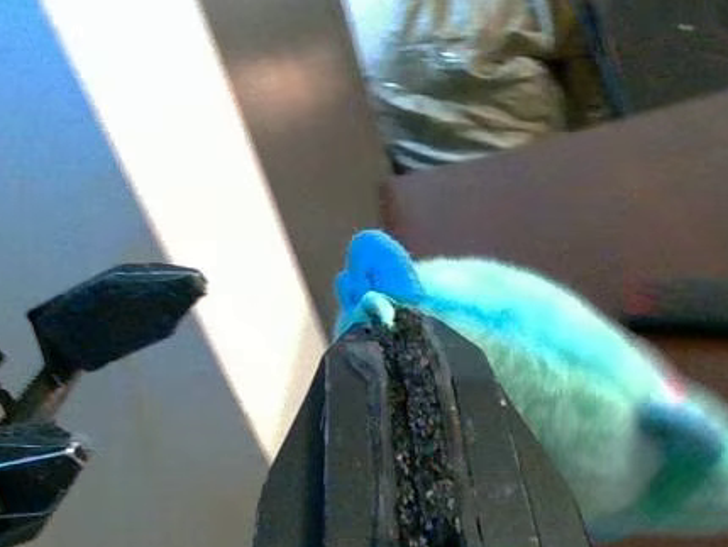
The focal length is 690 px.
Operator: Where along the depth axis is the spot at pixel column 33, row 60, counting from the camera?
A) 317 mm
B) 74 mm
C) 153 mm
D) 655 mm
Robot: A
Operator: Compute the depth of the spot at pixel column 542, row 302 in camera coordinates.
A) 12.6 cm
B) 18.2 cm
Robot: A
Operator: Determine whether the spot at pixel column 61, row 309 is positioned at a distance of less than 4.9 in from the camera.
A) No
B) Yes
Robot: A
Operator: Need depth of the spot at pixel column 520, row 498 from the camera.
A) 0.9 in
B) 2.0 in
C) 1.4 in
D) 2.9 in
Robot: D
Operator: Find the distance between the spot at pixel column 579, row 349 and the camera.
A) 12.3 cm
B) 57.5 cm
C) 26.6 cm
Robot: A
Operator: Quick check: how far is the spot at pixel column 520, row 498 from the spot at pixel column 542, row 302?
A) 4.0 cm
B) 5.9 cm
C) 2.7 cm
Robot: B
